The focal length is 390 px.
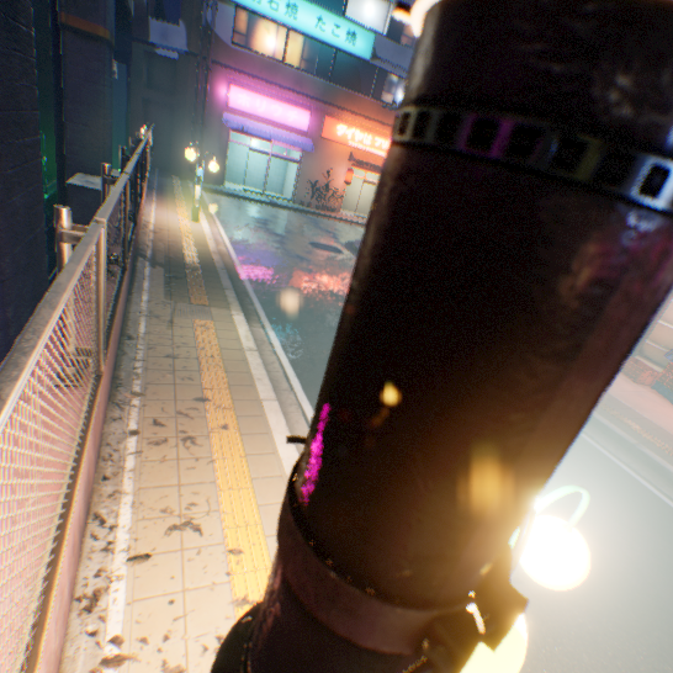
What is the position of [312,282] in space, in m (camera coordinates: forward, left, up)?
(11.54, 0.68, 1.52)

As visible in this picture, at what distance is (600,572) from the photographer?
4215mm

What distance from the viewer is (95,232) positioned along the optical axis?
8.22 ft

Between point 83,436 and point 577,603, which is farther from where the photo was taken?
point 577,603

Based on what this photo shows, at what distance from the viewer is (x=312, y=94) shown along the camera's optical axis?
22961 mm

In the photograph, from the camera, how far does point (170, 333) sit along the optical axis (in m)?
6.30

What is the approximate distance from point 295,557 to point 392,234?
11.0 inches

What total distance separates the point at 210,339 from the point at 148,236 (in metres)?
5.91

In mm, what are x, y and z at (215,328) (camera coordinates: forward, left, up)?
(6836, 2070, 120)

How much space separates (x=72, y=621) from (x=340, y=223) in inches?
929

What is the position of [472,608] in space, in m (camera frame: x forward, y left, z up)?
(0.31, -0.11, -0.22)

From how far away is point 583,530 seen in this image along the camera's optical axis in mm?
4772

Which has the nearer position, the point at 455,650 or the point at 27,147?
the point at 455,650

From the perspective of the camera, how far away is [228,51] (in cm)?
2084

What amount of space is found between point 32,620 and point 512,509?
2062mm

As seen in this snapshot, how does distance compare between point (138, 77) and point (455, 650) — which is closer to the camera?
point (455, 650)

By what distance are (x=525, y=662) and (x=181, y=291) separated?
760 centimetres

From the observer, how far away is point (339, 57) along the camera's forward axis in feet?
76.1

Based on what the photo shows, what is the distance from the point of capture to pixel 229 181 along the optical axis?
26.6m

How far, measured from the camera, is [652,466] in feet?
21.3

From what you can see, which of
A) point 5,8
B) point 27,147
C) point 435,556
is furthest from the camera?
point 27,147

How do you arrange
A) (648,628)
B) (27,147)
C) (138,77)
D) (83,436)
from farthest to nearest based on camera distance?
(138,77), (27,147), (648,628), (83,436)

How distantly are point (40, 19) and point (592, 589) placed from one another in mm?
54525
